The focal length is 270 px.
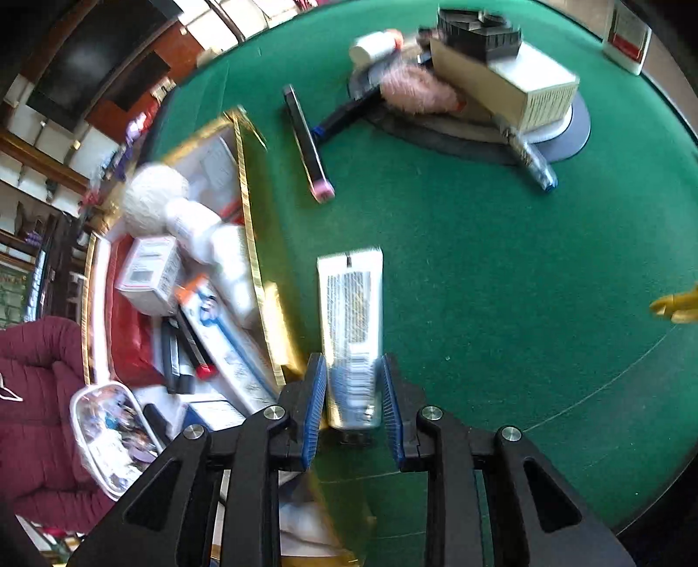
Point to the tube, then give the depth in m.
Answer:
(351,329), 0.117 m

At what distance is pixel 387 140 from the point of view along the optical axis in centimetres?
15.3

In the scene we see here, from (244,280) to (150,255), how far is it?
0.079 meters

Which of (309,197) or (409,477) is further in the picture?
(309,197)

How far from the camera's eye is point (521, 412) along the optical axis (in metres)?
0.102

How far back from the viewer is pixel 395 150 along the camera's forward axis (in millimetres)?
150

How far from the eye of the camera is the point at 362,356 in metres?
0.115

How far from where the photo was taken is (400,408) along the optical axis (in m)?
0.080

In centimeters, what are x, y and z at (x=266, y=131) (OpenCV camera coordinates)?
(-7.2, -14.0, 19.0)

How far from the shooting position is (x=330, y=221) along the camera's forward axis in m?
0.152

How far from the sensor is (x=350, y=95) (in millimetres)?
173

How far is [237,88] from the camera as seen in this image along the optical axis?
235mm

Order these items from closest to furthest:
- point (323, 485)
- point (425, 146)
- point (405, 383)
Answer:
point (405, 383) → point (323, 485) → point (425, 146)

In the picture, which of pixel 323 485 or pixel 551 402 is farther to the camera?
pixel 323 485

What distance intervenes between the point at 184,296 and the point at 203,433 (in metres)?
0.096

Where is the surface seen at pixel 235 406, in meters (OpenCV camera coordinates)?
(-0.062, 0.059, 0.125)

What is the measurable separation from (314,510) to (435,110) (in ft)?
0.823

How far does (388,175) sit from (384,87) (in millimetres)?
61
